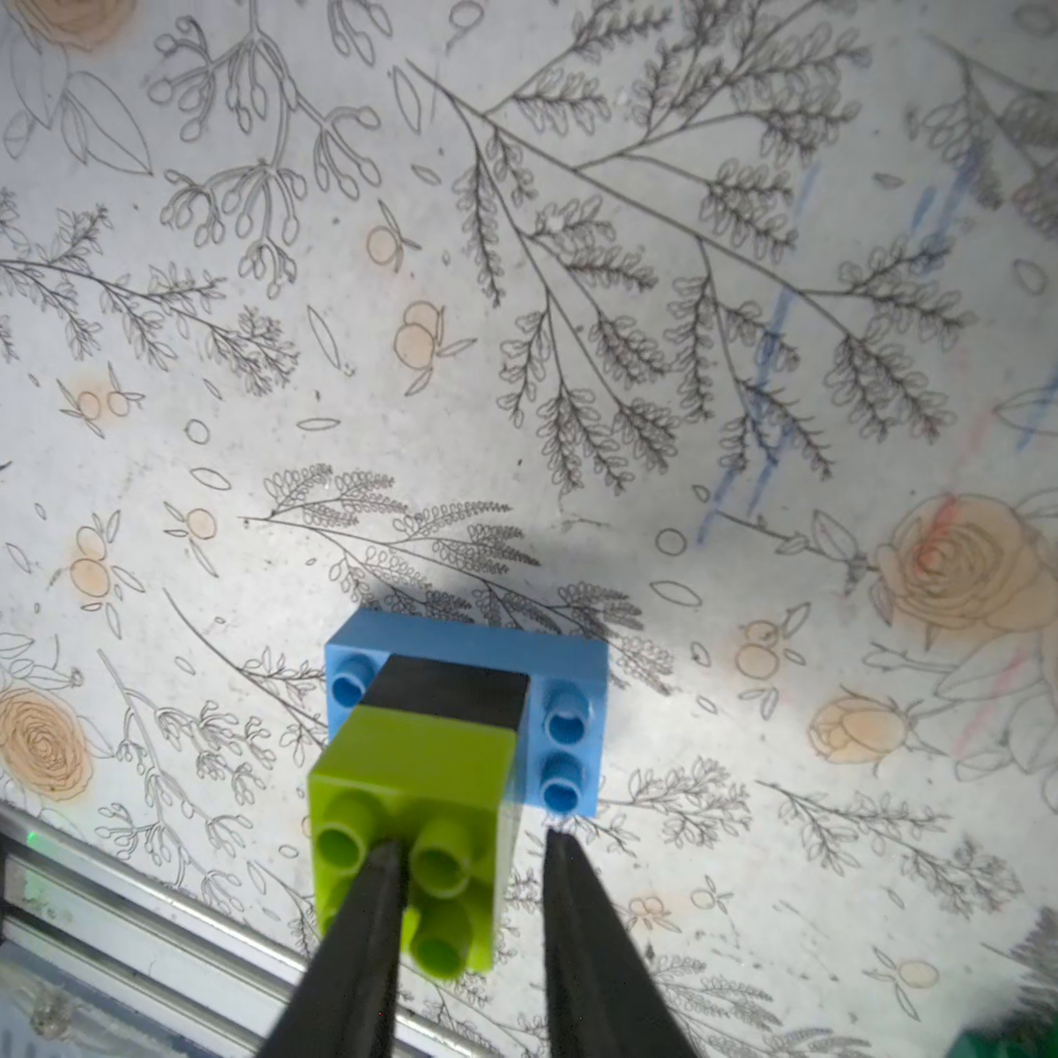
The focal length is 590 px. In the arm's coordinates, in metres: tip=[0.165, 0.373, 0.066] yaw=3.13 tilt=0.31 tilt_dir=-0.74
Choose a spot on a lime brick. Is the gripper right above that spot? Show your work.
Lime brick: pixel (415, 762)
Where the gripper would land: (476, 867)
Offset right in the image ≈ -0.012 m
Offset up in the image ≈ 0.013 m
Image right, in the arm's axes = (cos(yaw), sin(yaw)) = (cos(3.13), sin(3.13)) = (-1.000, 0.012)
Image up, in the arm's axes = (-sin(yaw), cos(yaw)) = (-0.012, -1.000)
Move = offset right · image right + offset up · image up = -0.012 · (-1.000, 0.012) + 0.013 · (-0.012, -1.000) = (0.012, -0.013) m
Goal = tip + move = (0.165, 0.373) + (0.012, -0.013) = (0.177, 0.360) m
Distance to move = √(0.012² + (-0.013)²) = 0.018 m
Lined up (within 0.02 m)? 0.018 < 0.02, so yes
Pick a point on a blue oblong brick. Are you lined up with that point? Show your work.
Blue oblong brick: pixel (463, 641)
Where the gripper would land: (476, 867)
Offset right in the image ≈ -0.014 m
Offset up in the image ≈ 0.016 m
Image right, in the arm's axes = (cos(yaw), sin(yaw)) = (cos(3.13), sin(3.13)) = (-1.000, 0.012)
Image up, in the arm's axes = (-sin(yaw), cos(yaw)) = (-0.012, -1.000)
Move = offset right · image right + offset up · image up = -0.014 · (-1.000, 0.012) + 0.016 · (-0.012, -1.000) = (0.014, -0.016) m
Goal = tip + move = (0.165, 0.373) + (0.014, -0.016) = (0.179, 0.357) m
Distance to move = √(0.014² + (-0.016)²) = 0.021 m
Lined up (within 0.02 m)? 0.021 ≥ 0.02, so no
